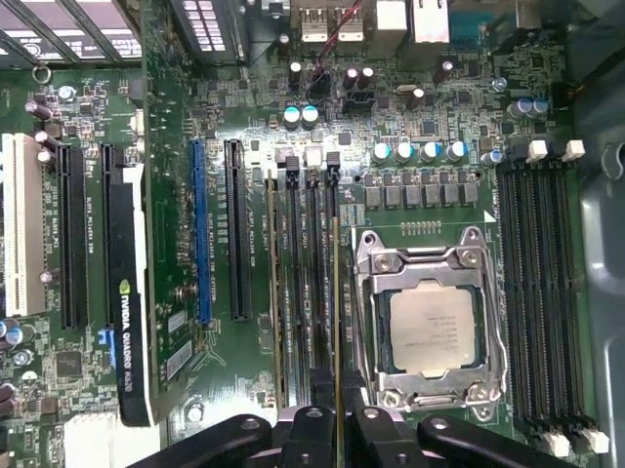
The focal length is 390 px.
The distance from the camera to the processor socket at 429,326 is 0.20 m.
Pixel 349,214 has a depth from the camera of 0.20 m.
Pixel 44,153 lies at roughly 0.18 m from the camera.
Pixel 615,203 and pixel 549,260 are 0.04 m apart.
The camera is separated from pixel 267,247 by 0.20 m.
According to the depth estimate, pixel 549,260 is 0.21 m from the camera.
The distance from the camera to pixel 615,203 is 0.20 m.
